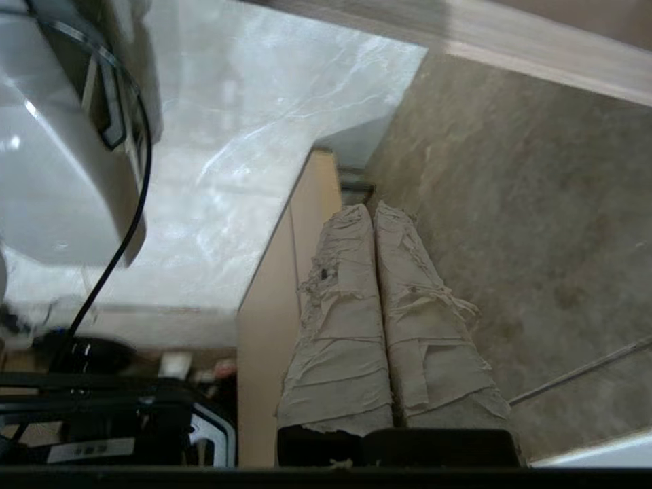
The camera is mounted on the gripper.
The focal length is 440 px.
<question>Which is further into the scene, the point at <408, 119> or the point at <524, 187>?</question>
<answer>The point at <408, 119>.</answer>
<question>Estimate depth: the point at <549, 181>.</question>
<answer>~46.1 cm.</answer>
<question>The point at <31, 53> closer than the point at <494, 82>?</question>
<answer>Yes.</answer>
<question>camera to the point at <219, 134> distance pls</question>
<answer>~77.9 cm.</answer>
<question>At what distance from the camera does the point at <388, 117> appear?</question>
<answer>~79.3 cm.</answer>
